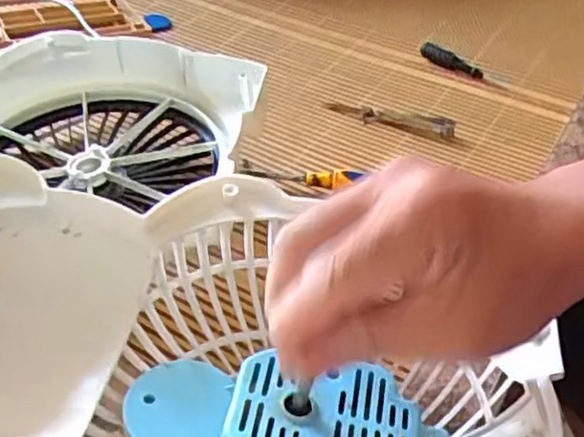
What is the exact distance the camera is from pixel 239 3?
0.814 metres

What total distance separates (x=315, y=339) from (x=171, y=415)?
0.101m

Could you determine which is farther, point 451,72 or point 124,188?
point 451,72

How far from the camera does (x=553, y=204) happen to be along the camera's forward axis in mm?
279

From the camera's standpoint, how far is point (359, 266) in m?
0.256

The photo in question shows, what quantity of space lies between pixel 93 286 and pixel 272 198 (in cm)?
10.6

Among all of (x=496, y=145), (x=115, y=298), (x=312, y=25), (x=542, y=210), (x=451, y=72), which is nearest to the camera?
(x=542, y=210)

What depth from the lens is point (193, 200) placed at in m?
0.365

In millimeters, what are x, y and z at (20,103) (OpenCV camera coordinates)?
(-212, -89, 544)

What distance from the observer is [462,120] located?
2.041ft

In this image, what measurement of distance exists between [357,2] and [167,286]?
1.886 ft

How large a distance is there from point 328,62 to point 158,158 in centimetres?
26.7

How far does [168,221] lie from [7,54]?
10.62 inches

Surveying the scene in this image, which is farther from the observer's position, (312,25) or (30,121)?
(312,25)

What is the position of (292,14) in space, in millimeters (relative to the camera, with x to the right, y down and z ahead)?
(1, -225, 787)

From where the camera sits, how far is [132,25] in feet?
2.192

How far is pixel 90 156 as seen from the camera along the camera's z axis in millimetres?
493

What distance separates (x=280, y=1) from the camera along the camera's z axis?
0.813 m

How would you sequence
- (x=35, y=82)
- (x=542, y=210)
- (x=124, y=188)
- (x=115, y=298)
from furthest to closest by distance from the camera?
(x=35, y=82)
(x=124, y=188)
(x=115, y=298)
(x=542, y=210)

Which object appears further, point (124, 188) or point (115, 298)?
point (124, 188)

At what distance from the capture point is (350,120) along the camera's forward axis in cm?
62.1

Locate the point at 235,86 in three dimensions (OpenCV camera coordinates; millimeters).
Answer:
(-41, -95, 509)

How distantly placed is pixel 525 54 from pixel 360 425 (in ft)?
1.751
